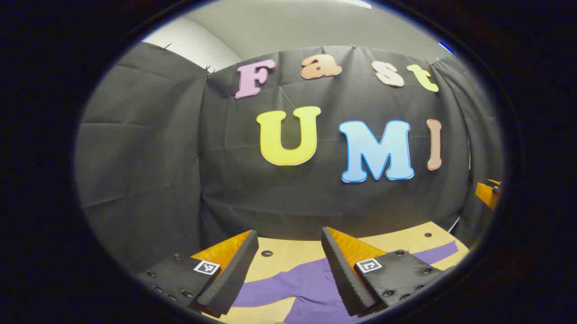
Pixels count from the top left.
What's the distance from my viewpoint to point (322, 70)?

roughly 0.768 meters

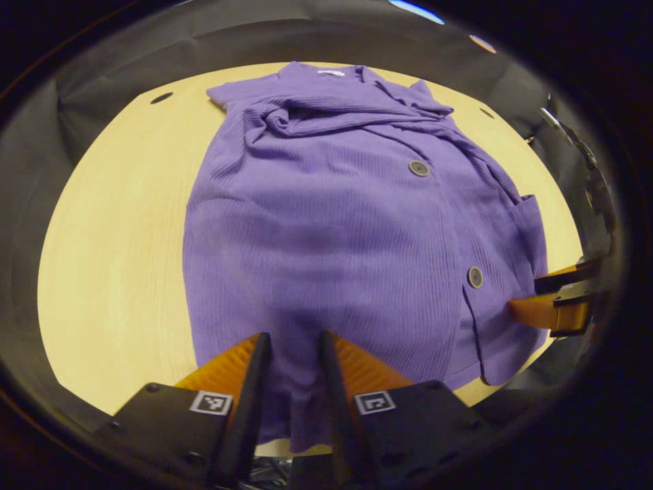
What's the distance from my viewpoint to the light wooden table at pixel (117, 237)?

roughly 0.146 meters

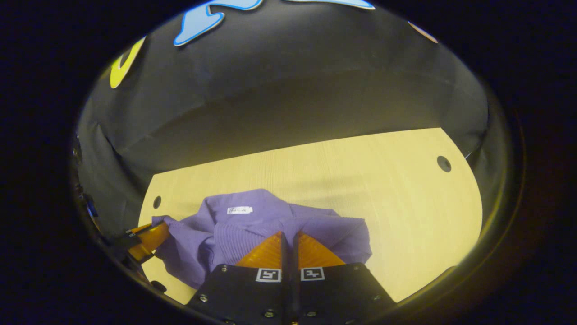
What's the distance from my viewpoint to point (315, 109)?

roughly 0.273 meters

